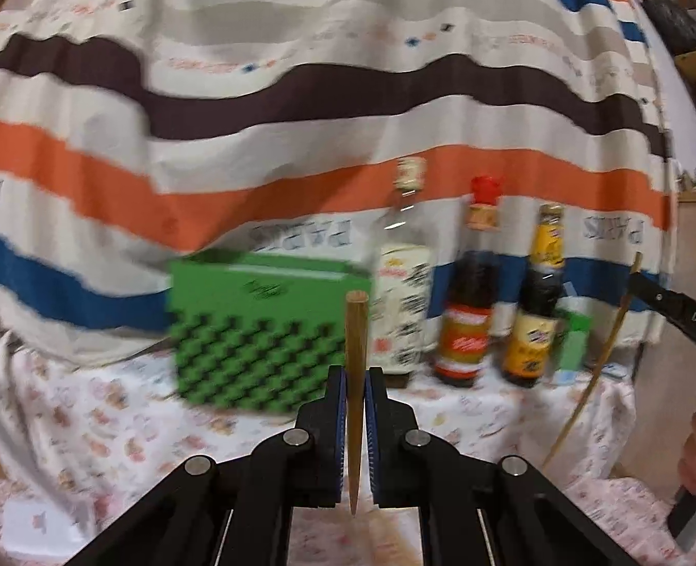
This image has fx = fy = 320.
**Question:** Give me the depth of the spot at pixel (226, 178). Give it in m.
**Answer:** around 0.288m

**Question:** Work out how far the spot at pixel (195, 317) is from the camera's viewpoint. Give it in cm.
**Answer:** around 24.3cm

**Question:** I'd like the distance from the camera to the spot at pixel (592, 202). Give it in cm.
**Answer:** around 37.9cm

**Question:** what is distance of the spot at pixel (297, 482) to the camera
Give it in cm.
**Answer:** around 6.2cm

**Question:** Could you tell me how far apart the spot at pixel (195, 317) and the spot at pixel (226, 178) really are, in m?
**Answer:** around 0.140m

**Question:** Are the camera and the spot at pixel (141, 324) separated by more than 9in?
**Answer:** yes

